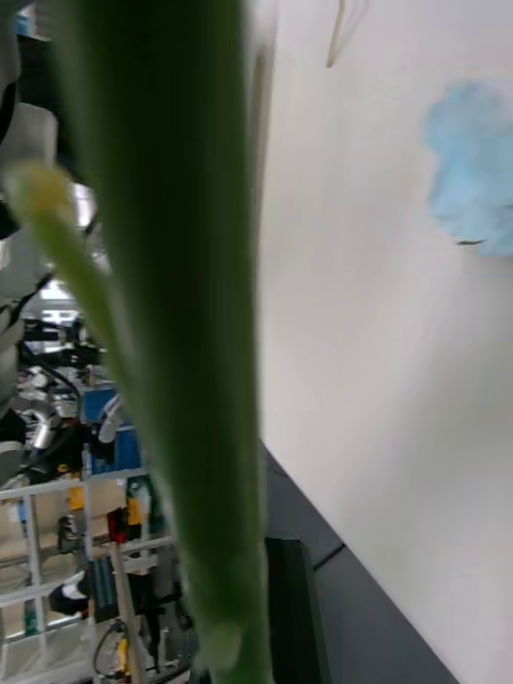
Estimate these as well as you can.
which is nearer, the surface at (433, 454) or the surface at (323, 208)
surface at (433, 454)
distance from the surface at (33, 503) to the surface at (485, 383) in centimetres? Just the number.
527.9
Tell me the distance between the surface at (323, 208) and the surface at (317, 199). (Unit: centimetres) Just the number.
1.5
Which one is closer to the lens, the surface at (33, 503) or the surface at (485, 383), in this image?
surface at (485, 383)
From where this photo was taken, how far away is the surface at (467, 507) in centimetres? Just the number.
30.3
Can you tell how far the surface at (317, 199) is from the camera in centimetres? Just the number.
45.2
